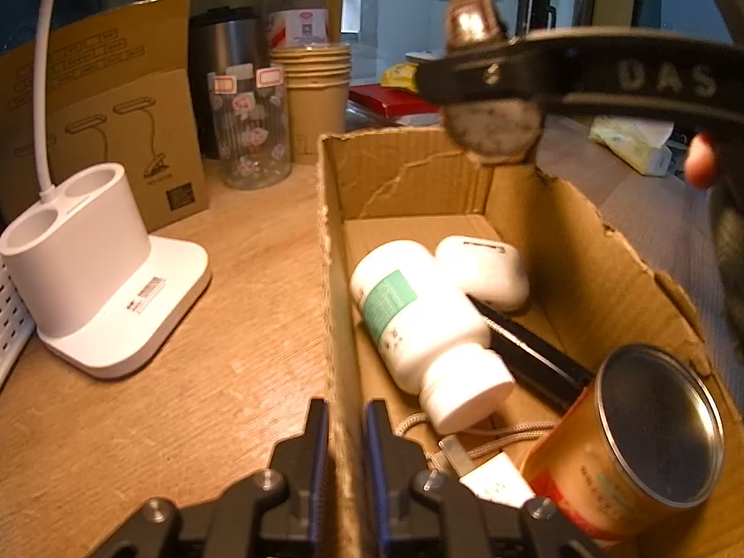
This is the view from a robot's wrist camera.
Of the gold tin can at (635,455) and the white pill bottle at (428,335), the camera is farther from the white pill bottle.
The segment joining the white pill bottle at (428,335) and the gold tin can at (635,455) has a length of 3.1 inches.
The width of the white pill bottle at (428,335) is 1.6 inches.
